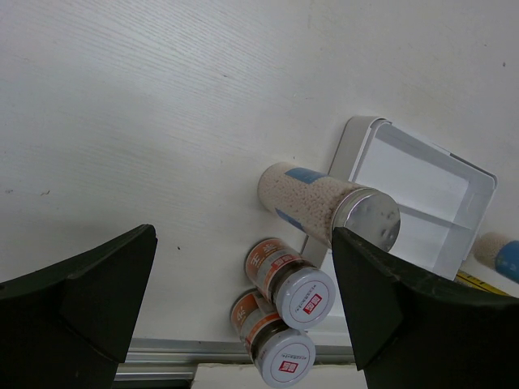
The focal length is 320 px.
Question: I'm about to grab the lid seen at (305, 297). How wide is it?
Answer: Around 6.0 cm across.

